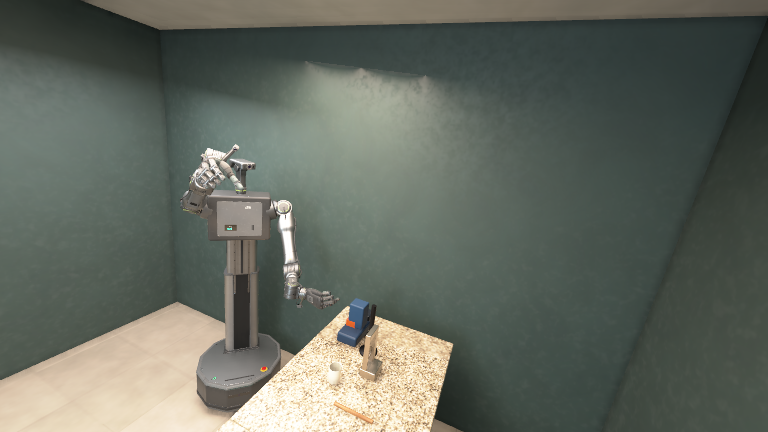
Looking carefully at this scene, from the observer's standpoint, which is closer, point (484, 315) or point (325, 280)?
point (484, 315)

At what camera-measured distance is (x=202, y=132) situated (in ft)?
8.402

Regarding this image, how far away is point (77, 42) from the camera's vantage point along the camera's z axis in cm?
207.8

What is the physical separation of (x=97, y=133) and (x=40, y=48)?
58.9 cm

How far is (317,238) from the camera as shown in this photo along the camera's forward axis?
2.301m

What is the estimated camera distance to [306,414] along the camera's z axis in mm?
1157

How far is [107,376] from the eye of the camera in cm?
220.6

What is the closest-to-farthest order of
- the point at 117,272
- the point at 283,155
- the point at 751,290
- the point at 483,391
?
1. the point at 751,290
2. the point at 483,391
3. the point at 283,155
4. the point at 117,272

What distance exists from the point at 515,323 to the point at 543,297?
249 mm

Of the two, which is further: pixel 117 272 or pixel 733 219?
pixel 117 272

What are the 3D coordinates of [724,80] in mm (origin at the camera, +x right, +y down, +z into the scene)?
(1524, -606, 1284)

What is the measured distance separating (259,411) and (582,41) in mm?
2255

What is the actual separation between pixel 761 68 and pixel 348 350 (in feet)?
7.263

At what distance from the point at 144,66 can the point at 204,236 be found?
156.0 cm

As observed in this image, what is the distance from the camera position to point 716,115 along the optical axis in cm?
131.4

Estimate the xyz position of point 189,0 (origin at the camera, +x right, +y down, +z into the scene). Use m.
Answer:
(-1.226, -1.358, 1.807)

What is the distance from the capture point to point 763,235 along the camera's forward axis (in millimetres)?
1010

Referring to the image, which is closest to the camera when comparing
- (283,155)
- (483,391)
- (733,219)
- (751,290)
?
(751,290)

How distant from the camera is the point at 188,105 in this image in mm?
2564

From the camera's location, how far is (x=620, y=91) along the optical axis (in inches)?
56.13

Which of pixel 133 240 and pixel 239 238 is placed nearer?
pixel 239 238

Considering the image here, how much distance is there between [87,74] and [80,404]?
237.6cm

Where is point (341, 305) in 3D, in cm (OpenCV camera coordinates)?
(-34.6, 72.9, 233.6)
